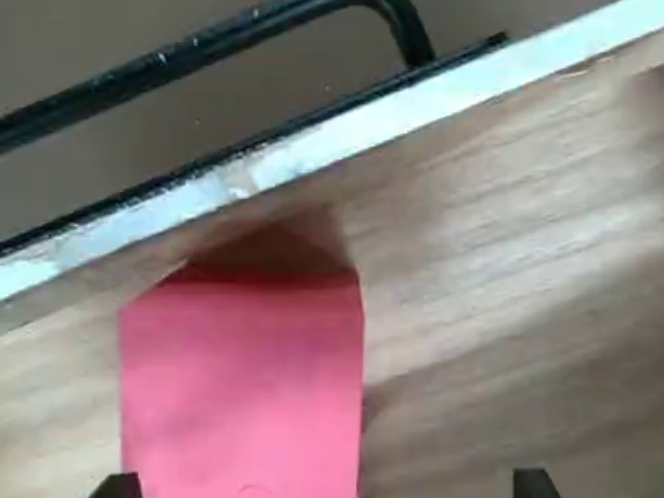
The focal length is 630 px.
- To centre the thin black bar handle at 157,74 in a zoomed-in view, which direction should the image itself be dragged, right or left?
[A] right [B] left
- A
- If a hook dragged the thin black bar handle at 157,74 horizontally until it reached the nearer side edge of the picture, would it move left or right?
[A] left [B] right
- A
